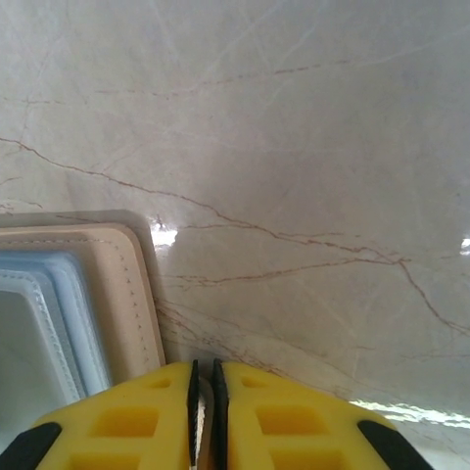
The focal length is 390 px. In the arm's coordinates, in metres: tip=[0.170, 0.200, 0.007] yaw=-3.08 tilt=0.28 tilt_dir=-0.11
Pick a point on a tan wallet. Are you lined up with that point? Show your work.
Tan wallet: pixel (108, 250)
Going straight down, the gripper lands at: (206, 381)
Offset right in the picture ≈ -0.020 m
Offset up in the picture ≈ 0.035 m
Picture right, in the arm's axes = (cos(yaw), sin(yaw)) = (cos(-3.08), sin(-3.08)) = (-0.998, -0.062)
Picture up, in the arm's axes = (-sin(yaw), cos(yaw)) = (0.062, -0.998)
Move = offset right × picture right + offset up × picture up = -0.020 × (-0.998, -0.062) + 0.035 × (0.062, -0.998) = (0.022, -0.034) m
New position = tip + move = (0.170, 0.200) + (0.022, -0.034) = (0.192, 0.166) m
Length of the move = √(0.022² + (-0.034)²) = 0.040 m
Lined up (within 0.02 m)? 0.040 ≥ 0.02, so no
